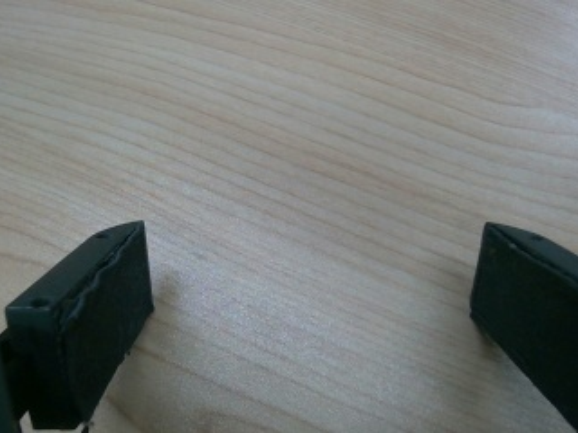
- The point at 208,36 — depth?
A: 27.3 cm B: 14.8 cm
- B
- Tell me the distance from the camera to the point at 286,92.
A: 13.5 cm B: 28.4 cm C: 6.4 cm D: 59.8 cm
- A
- Tell me the depth offset from the point at 255,329 to the point at 445,62.
A: 4.8 cm B: 7.2 cm
- A
- How far away from the viewer does the point at 212,107 sit?
A: 31.4 cm B: 13.1 cm C: 20.3 cm D: 8.5 cm
- B
